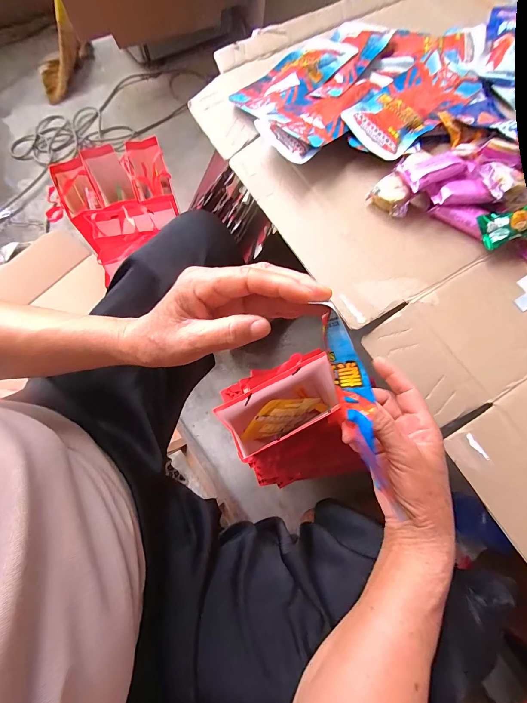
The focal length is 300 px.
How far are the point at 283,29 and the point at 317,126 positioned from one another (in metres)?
0.258

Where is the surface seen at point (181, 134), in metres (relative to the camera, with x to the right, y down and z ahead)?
(-0.293, -0.774, 1.073)

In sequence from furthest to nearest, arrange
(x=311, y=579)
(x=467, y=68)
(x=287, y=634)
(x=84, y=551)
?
(x=467, y=68) > (x=311, y=579) > (x=287, y=634) > (x=84, y=551)

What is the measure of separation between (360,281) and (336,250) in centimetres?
5.3

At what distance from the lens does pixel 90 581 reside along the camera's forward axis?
0.669ft

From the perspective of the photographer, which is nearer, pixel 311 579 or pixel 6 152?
pixel 311 579

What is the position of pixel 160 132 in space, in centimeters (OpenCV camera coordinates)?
(-36.8, -78.3, 107.4)

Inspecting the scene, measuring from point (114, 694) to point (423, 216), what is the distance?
0.551m

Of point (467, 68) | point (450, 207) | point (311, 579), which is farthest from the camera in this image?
point (467, 68)

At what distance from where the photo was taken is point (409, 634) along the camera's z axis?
0.699 ft

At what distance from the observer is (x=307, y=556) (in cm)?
31.0

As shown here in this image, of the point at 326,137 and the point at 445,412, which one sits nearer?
the point at 445,412

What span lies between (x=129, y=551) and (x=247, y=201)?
586mm

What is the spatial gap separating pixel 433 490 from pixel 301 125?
466mm

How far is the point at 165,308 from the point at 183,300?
0.63 inches

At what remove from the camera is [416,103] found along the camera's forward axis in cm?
42.8

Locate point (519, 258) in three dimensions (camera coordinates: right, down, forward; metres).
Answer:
(0.321, -0.117, 0.376)

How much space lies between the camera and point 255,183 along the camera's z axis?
44.5 cm

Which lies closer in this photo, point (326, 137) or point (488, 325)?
point (488, 325)

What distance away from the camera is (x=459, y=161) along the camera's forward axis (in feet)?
1.217

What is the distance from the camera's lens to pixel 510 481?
30.7 centimetres

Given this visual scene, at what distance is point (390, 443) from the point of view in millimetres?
260

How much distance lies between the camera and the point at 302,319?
0.834 m
